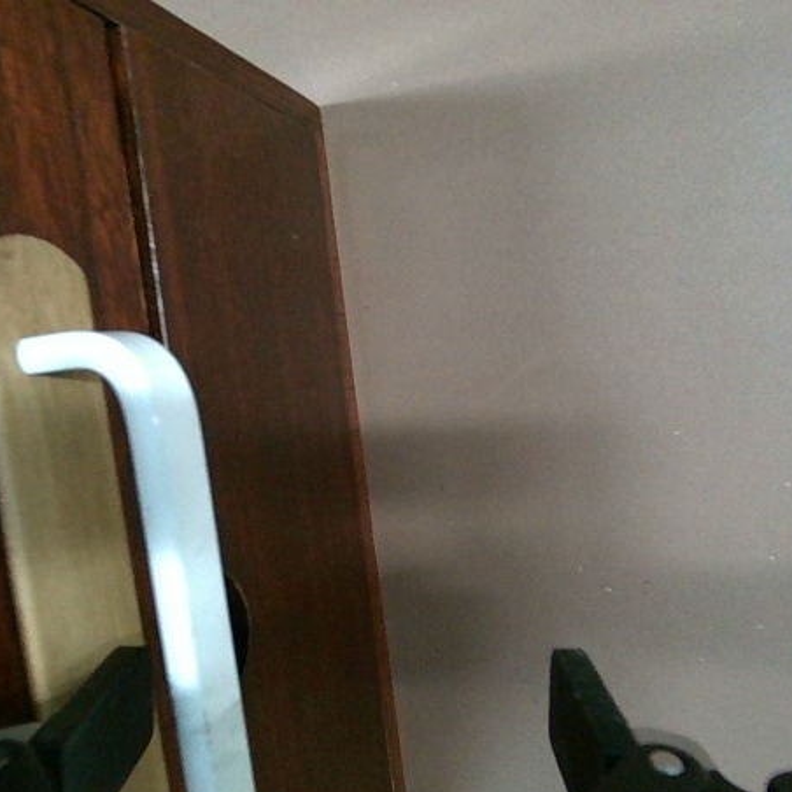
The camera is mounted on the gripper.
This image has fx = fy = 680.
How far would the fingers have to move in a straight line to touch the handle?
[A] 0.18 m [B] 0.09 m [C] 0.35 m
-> B
